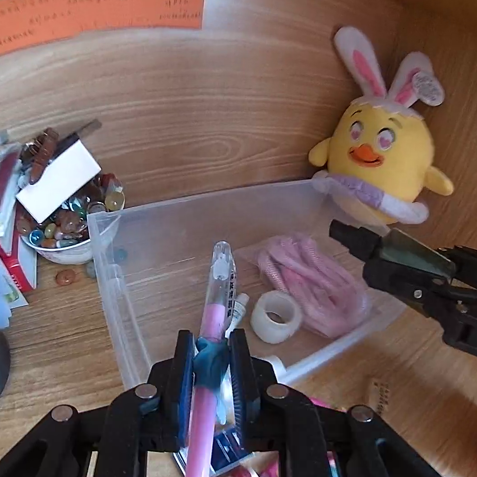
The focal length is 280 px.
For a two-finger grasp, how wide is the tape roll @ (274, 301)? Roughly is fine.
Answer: 4 centimetres or so.
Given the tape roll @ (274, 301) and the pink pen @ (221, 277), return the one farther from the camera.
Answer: My answer is the tape roll.
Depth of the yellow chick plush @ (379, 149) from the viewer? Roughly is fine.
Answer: That's 27 centimetres.
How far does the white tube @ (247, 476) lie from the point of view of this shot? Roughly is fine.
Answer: Approximately 14 centimetres.
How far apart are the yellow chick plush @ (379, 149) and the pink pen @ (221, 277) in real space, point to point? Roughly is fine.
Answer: roughly 28 centimetres
